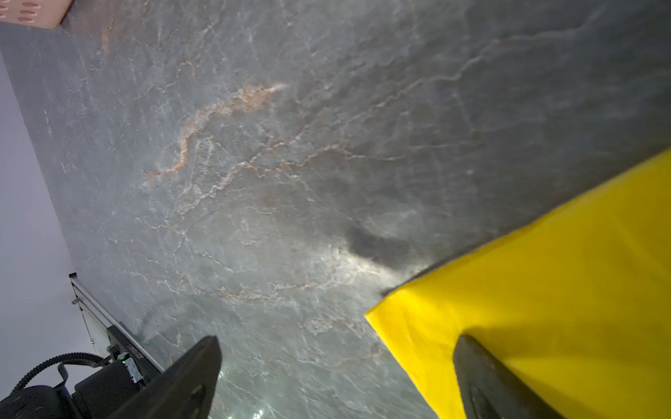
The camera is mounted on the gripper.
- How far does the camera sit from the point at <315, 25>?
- The depth is 9.6 centimeters.
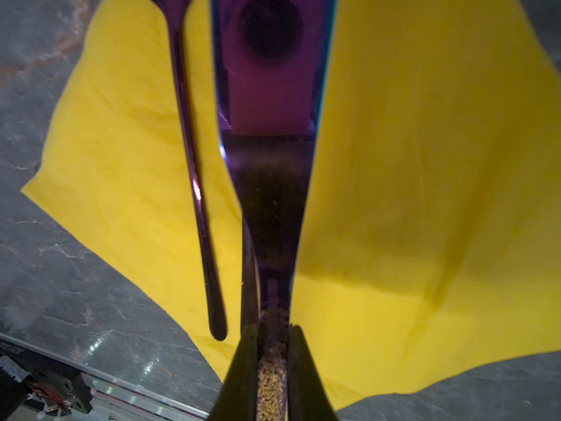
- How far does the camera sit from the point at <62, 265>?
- The depth is 17.3 centimeters.
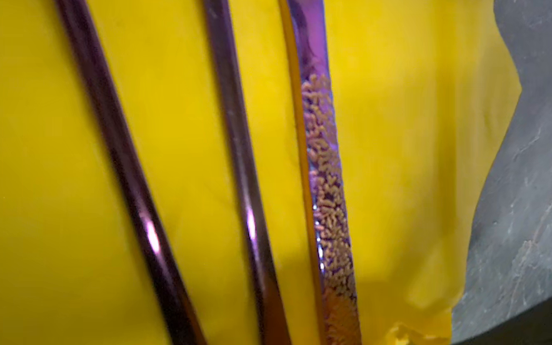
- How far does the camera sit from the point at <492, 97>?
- The depth is 16.3 centimeters.
